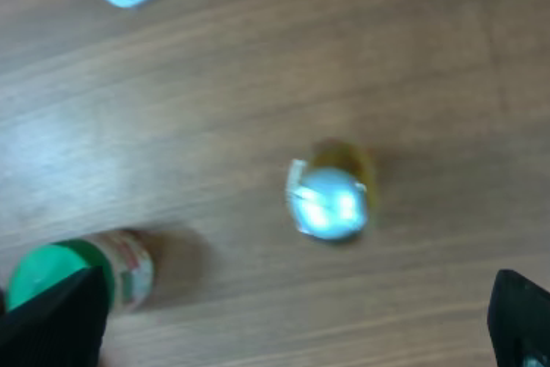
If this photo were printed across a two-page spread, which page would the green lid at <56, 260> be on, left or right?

Left

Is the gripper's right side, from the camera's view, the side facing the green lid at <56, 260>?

No

